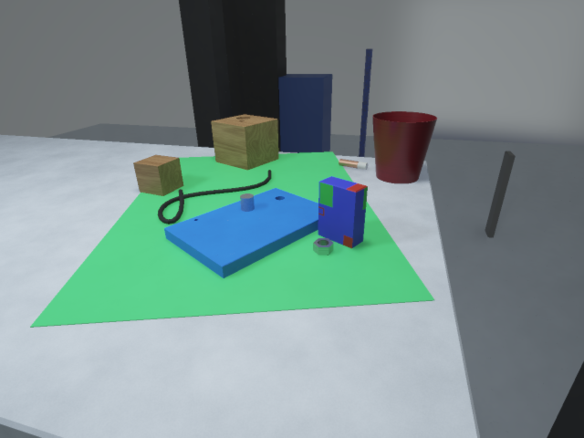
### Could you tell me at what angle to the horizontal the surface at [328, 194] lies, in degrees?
90

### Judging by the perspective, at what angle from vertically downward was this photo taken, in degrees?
64

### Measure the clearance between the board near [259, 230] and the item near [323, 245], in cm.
2.1

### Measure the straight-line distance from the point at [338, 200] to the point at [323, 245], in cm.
4.3

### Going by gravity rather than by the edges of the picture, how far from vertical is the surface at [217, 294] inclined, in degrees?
90

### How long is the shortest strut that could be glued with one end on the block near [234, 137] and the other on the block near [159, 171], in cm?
10.0

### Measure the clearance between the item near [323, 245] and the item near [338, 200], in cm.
1.0

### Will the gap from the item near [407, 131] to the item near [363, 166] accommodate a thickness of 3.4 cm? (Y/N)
N

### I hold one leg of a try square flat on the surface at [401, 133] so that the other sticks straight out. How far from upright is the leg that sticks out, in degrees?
82

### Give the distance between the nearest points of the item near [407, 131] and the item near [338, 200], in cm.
15.3

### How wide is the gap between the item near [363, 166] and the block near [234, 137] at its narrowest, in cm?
10.2

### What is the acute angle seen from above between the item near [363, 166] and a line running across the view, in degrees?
32

